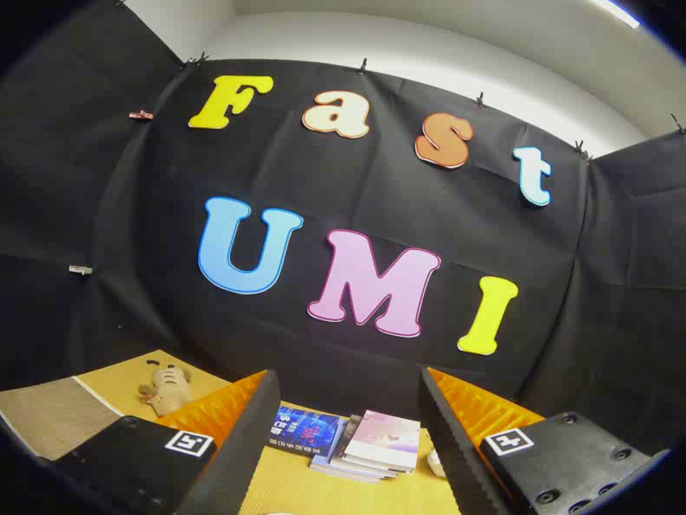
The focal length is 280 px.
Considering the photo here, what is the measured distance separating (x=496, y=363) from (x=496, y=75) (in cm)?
144.8

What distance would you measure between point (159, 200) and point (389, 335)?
1.002 metres

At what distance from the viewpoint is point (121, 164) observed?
34.16 inches

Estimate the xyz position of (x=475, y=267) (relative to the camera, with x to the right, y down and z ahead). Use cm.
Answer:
(41.7, 3.4, 82.7)

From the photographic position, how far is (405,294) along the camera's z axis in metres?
0.827

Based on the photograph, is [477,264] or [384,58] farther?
[384,58]

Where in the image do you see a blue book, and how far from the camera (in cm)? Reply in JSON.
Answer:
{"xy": [305, 431], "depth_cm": 52.7}

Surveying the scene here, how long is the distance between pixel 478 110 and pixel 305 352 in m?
1.207

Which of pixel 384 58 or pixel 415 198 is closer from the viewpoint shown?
pixel 415 198

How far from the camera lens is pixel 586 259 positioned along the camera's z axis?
0.784 m

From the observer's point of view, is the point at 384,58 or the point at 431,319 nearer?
the point at 431,319

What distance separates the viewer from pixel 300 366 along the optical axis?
826mm

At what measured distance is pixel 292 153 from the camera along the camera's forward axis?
2.924ft

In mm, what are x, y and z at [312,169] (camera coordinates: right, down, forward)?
(-100, -329, 881)

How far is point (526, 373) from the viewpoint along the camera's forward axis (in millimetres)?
794

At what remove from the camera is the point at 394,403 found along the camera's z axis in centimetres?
80.4

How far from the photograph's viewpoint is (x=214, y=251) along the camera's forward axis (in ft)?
2.861

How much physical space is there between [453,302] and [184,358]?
993 mm
